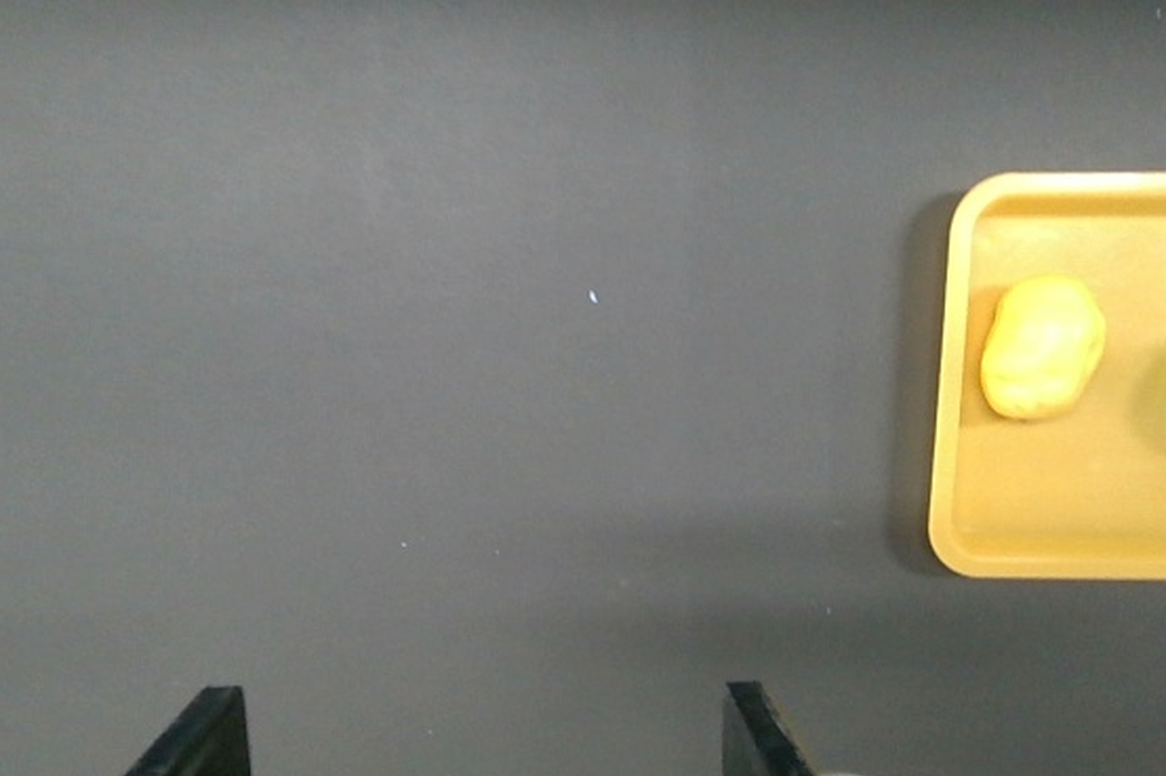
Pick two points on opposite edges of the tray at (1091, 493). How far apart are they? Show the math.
Physical span ≈ 26.2 cm
Edges: (1067, 175), (1067, 577)
Span in pixels = 577 - 175 = 402 px
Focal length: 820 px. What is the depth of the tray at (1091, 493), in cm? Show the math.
Distance from the camera = focal length × physical span / span in pixels = 820 × 26.2 / 402 = 53.4 cm
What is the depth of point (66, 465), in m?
0.587
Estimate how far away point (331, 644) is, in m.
0.599
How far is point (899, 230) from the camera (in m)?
0.540
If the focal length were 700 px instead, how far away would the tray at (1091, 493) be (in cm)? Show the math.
Distance from the camera = focal length × physical span / span in pixels = 700 × 26.2 / 402 = 45.6 cm
